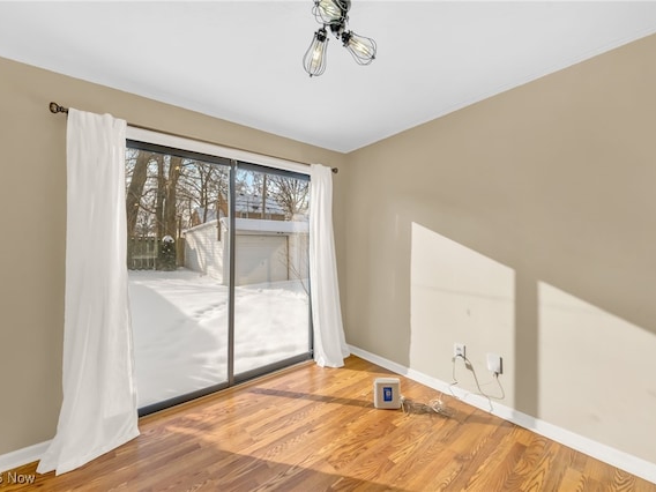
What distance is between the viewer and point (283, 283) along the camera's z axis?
3.17 m

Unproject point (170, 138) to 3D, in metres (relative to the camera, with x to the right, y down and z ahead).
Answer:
(-1.23, -0.85, 2.33)

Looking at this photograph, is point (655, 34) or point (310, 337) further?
point (310, 337)

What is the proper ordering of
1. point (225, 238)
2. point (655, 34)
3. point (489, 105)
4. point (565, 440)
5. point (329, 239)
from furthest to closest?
point (329, 239), point (225, 238), point (489, 105), point (565, 440), point (655, 34)

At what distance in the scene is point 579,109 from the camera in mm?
1789

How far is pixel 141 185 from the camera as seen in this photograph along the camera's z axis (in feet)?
7.61

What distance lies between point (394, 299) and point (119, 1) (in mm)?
2916

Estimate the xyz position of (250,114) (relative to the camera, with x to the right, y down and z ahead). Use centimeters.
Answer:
(-69, -118, 262)

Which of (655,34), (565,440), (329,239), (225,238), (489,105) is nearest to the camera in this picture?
(655,34)

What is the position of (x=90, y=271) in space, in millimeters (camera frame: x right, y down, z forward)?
(-1540, 171, 1951)

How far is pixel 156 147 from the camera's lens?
92.4 inches

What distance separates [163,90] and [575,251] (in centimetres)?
313

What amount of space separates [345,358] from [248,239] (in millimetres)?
1743

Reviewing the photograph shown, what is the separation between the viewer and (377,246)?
3.22m

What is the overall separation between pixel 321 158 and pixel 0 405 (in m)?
3.13

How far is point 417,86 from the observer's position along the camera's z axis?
2151 millimetres

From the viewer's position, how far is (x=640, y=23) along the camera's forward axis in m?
1.51

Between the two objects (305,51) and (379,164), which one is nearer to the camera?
(305,51)

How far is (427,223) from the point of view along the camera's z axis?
2.67 m

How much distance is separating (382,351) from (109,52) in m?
3.31

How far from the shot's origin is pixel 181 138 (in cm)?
239

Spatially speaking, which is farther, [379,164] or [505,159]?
[379,164]

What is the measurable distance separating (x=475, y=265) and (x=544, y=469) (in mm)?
1341
